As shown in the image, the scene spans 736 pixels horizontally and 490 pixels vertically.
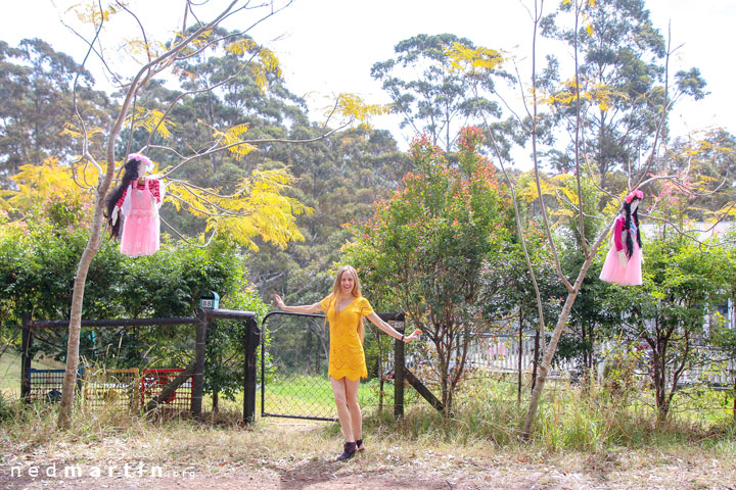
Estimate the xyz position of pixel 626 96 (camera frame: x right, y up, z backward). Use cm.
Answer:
(255, 147, -561)

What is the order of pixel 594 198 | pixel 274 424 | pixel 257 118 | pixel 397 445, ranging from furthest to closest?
pixel 257 118
pixel 594 198
pixel 274 424
pixel 397 445

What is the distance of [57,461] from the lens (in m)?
4.21

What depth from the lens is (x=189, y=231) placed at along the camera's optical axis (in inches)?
874

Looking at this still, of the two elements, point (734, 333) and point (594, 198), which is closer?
point (734, 333)

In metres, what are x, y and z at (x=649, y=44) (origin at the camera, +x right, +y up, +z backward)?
(10.56, 7.53, -21.31)

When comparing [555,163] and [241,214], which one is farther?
[555,163]

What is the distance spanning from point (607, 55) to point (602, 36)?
1087mm

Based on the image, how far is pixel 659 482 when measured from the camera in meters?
4.00

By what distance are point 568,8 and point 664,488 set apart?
14.3 ft

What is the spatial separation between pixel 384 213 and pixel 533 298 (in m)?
1.89

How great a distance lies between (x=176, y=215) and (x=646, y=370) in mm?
19977

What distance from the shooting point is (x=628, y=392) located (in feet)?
17.5

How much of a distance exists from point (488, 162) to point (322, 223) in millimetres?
16937

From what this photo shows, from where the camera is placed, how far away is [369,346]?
22.1ft

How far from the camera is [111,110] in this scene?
2930cm

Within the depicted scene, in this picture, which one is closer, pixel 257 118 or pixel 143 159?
pixel 143 159

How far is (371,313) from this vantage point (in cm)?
472

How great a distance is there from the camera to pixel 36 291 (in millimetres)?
6297

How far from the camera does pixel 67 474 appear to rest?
13.0 feet

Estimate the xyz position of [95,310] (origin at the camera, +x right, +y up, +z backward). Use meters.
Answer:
(-3.13, -0.76, -6.54)

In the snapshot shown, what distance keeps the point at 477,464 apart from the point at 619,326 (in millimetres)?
2781

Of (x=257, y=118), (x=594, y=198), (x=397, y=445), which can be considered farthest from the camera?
(x=257, y=118)
